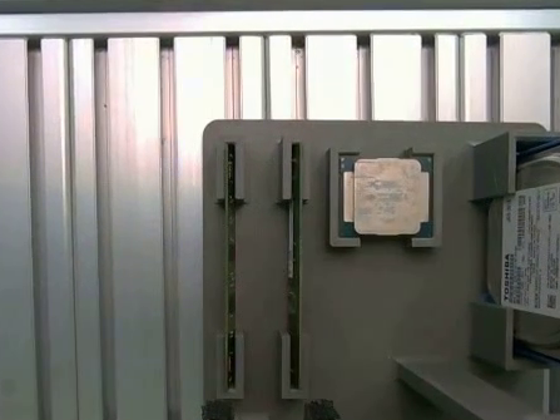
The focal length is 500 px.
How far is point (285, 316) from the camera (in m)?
0.292
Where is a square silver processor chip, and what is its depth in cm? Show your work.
Pixel: (391, 186)
Edge pixels: (391, 158), (391, 235)
Span in the image = 235 - 158 = 77 px
Physical span ≈ 4.3 cm
Distance = focal length * physical span / span in the image = 500 * 4.3 / 77 = 27.9 cm
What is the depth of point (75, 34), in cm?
29.6
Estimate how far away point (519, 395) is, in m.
0.297
